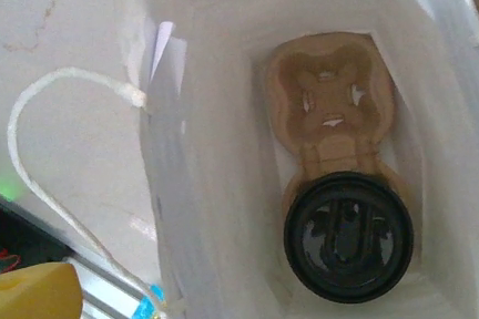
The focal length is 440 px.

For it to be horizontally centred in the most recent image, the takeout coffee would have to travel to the left.
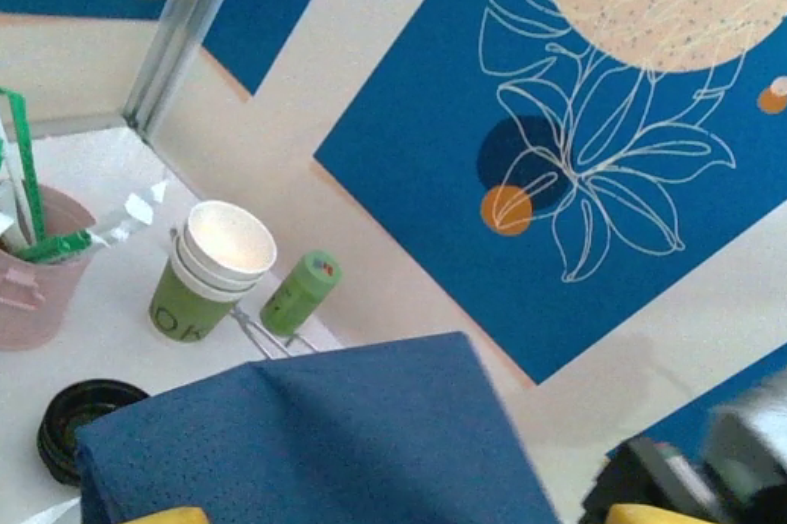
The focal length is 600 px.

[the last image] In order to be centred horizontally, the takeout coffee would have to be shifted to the right.
